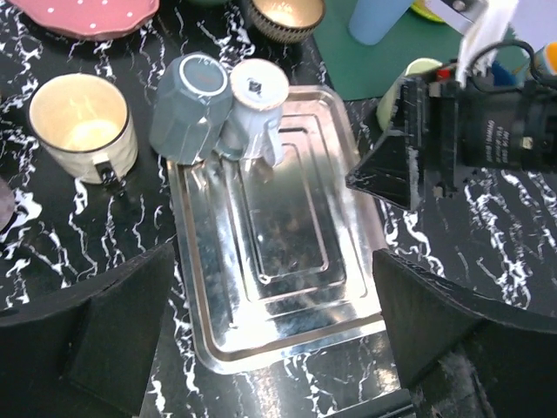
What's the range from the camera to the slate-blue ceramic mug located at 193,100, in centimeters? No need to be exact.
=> 32 centimeters
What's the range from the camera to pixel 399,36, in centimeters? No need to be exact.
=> 59 centimeters
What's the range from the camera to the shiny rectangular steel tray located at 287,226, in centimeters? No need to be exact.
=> 43 centimeters
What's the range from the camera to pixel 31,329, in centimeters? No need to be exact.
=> 6 centimeters
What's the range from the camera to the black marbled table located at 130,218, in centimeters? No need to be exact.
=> 39 centimeters
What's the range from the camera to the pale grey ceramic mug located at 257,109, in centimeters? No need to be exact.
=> 36 centimeters
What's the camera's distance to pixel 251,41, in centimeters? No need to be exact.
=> 51 centimeters
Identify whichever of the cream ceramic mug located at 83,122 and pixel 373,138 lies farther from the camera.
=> pixel 373,138
